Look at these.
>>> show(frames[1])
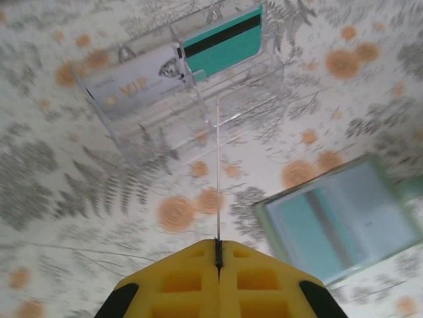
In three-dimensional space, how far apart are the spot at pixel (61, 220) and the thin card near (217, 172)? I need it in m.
0.183
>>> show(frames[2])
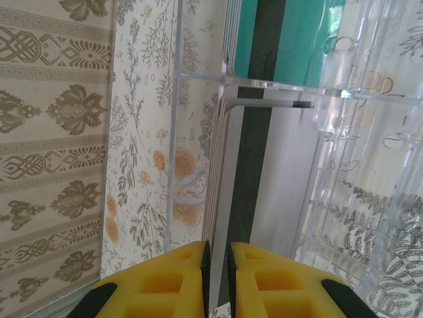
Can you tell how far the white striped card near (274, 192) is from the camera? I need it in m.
0.125
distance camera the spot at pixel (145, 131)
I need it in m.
0.282
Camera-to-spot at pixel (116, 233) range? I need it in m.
0.372
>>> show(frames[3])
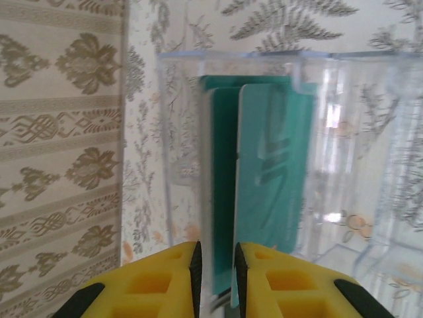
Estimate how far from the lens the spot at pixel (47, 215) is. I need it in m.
0.343
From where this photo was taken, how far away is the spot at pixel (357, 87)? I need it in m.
0.142
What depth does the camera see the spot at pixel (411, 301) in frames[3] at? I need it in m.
0.148
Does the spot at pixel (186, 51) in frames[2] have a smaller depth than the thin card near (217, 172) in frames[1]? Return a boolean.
True
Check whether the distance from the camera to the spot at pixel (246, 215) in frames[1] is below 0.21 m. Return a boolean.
False
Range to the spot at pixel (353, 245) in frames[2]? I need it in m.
0.157
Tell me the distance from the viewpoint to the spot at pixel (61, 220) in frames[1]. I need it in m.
0.286
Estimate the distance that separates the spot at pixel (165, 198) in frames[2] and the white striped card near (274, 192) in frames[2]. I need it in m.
0.175
